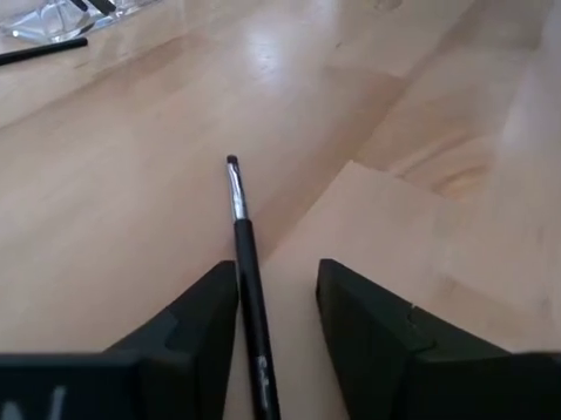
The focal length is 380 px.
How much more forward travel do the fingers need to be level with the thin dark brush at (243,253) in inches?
0.2

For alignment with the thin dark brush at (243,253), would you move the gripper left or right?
left

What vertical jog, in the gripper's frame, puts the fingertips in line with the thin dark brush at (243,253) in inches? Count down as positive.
-0.2

